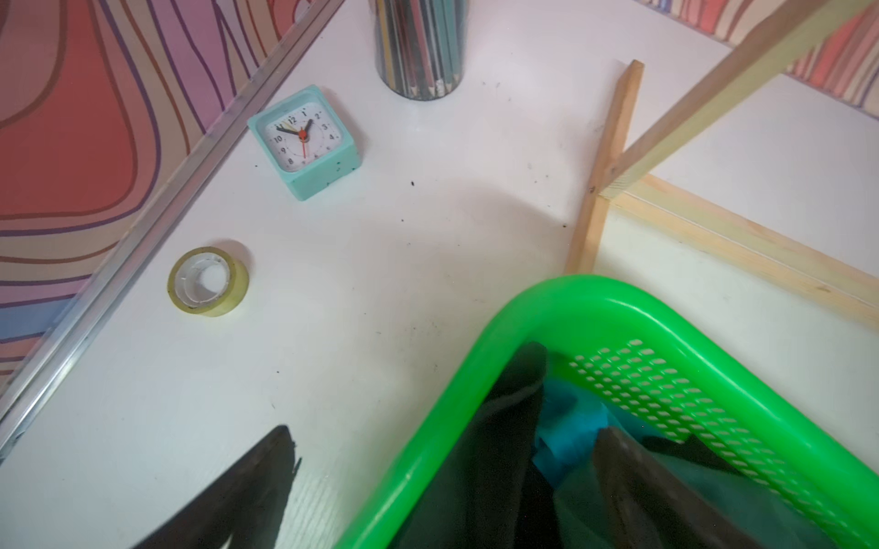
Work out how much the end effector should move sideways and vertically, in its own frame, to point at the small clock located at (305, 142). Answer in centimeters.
left by 10.2 cm / up by 6.4 cm

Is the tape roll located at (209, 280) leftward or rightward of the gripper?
left

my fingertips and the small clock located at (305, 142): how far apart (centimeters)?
22.0 cm

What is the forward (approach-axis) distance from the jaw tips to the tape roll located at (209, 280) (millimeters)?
132 mm

